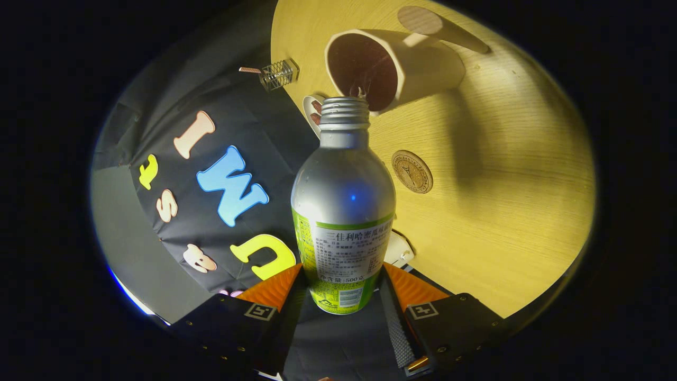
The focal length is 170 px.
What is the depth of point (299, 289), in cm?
11.1
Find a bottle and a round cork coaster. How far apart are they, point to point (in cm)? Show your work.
Bottle: pixel (344, 188), depth ≈ 7.9 cm
Round cork coaster: pixel (412, 171), depth ≈ 30.1 cm
Gap in the image plane ≈ 13.7 cm
Depth gap = 30.1 − 7.9 = 22.2 cm
Distance = √(gap in the image plane² + depth gap²) = √(13.7² + 22.2²) = 26.1 cm
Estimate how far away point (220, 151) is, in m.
0.627
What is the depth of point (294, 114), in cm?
66.9
